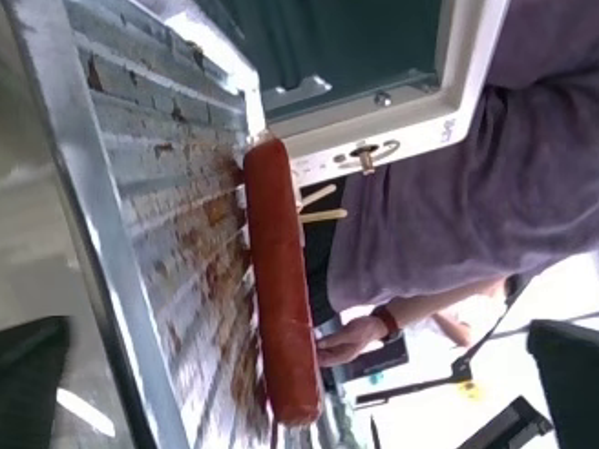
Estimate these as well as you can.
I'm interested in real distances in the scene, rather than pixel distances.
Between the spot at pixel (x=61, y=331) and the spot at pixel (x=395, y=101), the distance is 348 millimeters.
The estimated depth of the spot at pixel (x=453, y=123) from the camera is 423 millimeters.
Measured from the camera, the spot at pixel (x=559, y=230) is 1023 millimeters away.
